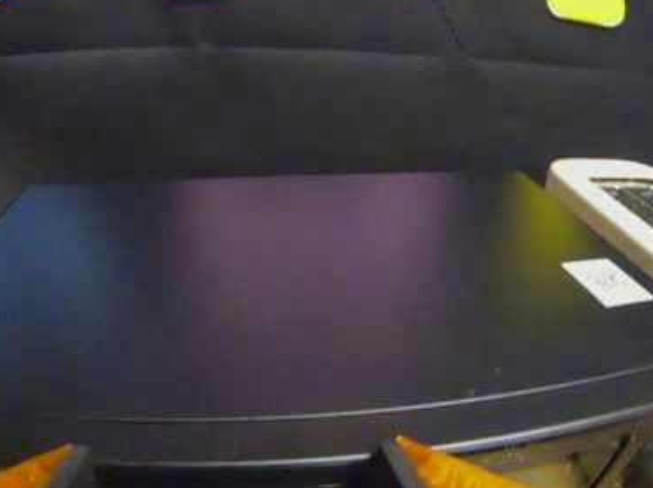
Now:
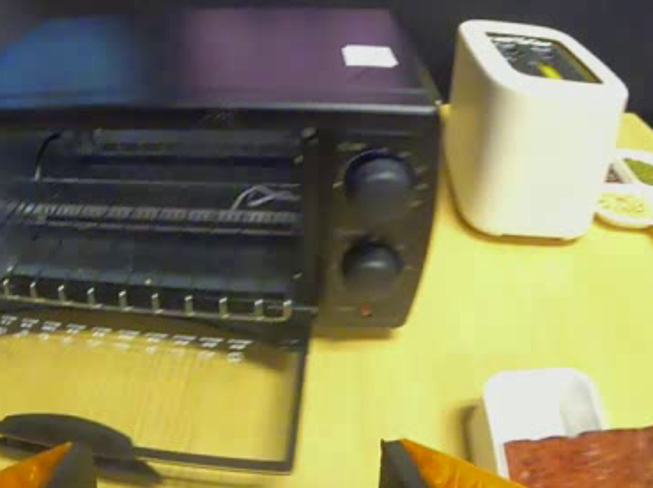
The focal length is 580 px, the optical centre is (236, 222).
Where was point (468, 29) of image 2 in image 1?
[564, 172]
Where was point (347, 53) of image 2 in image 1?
[579, 278]
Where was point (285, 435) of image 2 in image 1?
out of view
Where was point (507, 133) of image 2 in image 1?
out of view
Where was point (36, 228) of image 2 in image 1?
out of view
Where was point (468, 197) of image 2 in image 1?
hidden
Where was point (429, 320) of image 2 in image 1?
out of view
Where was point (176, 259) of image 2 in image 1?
out of view
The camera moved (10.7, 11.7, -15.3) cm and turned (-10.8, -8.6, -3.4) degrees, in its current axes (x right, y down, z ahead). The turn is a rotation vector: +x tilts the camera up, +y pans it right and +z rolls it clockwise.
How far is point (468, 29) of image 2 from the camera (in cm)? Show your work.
In image 1: (564, 172)
Lens distortion: too large to triangulate
Depth by eye ~ 50.6 cm
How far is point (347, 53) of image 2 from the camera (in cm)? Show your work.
In image 1: (579, 278)
Lens distortion: too large to triangulate
Depth by eye ~ 34.6 cm
